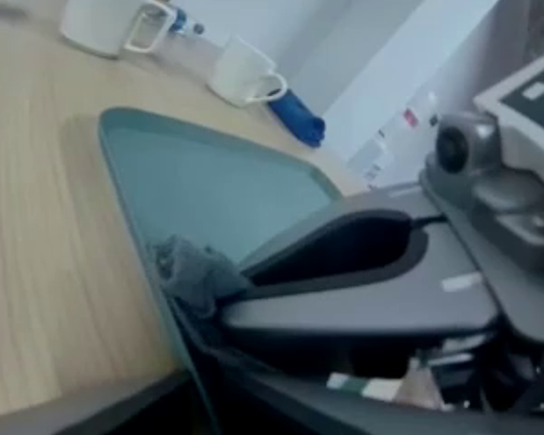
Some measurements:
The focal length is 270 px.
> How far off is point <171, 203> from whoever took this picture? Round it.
7 in
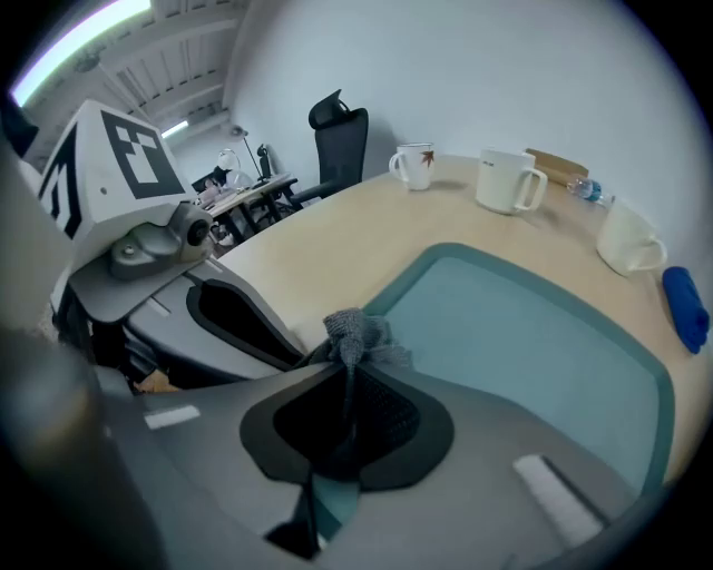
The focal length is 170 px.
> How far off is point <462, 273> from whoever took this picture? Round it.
6 in
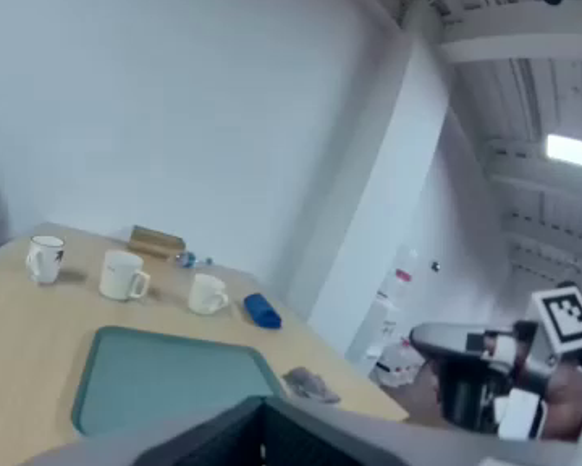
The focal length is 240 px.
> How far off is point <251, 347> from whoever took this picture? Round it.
20 in
